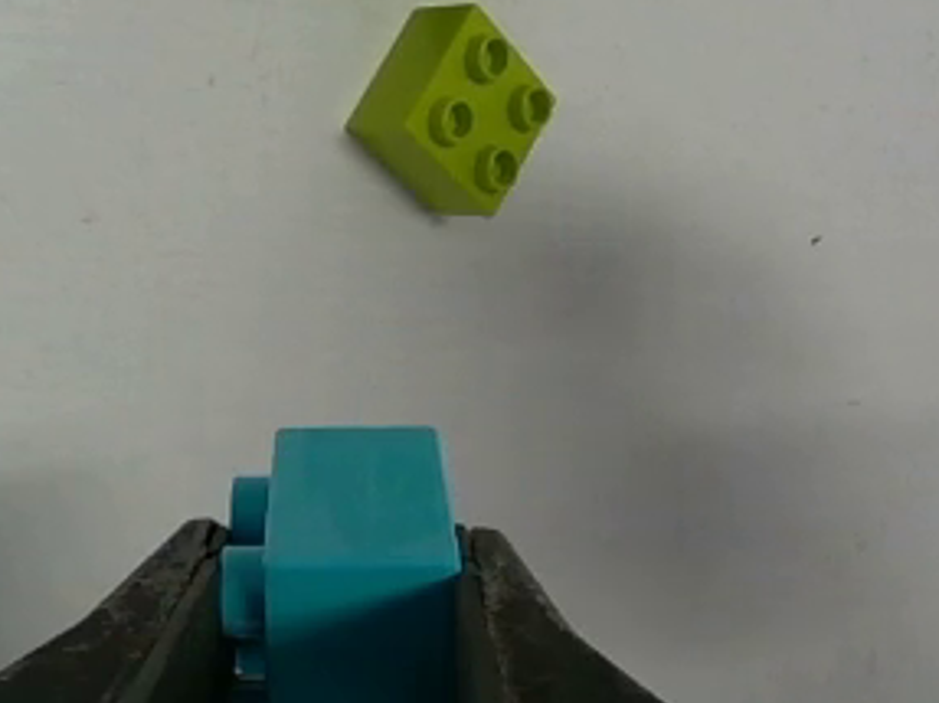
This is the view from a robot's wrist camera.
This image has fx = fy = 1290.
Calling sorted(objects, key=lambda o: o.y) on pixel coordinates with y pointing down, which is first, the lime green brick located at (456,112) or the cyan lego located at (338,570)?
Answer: the lime green brick
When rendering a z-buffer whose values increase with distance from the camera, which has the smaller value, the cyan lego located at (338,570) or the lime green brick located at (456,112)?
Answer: the cyan lego
